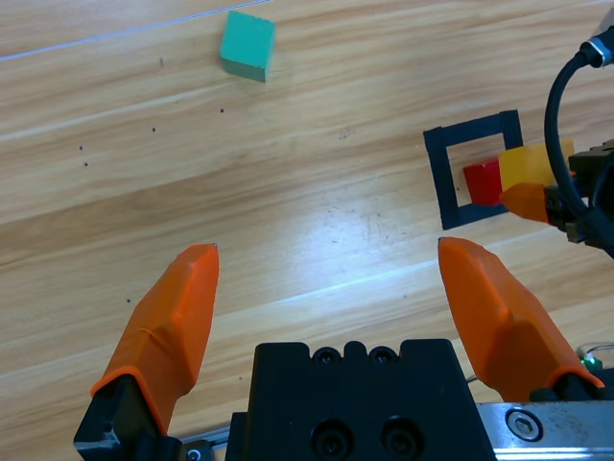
* **camera depth of the point at 326,330:** 39 cm.
* **3D distance between the point at 600,344 and the point at 411,14:** 41 cm.
* **depth order the point at 600,344 vs the point at 516,417 - farther:** The point at 600,344.
* **the point at 411,14 depth value:** 37 cm.
* **the point at 516,417 ↔ the point at 326,330 distance:** 33 cm.
* **more remote of the point at 583,379 and the point at 362,133:** The point at 362,133.
* **the point at 313,201 depth value:** 38 cm.
